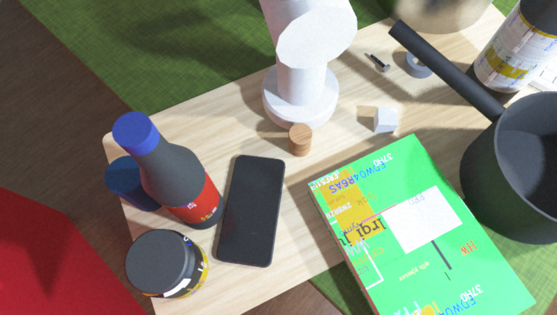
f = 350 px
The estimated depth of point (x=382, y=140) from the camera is 20.0 inches.
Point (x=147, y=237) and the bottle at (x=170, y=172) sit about 3.9 inches from each other.
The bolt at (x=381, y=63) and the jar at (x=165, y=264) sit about 16.6 inches from each other.
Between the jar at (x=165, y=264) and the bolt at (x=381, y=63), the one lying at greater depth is the bolt.
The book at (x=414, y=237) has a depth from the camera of 16.6 inches.
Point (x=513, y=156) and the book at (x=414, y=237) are 8.0 inches apart.
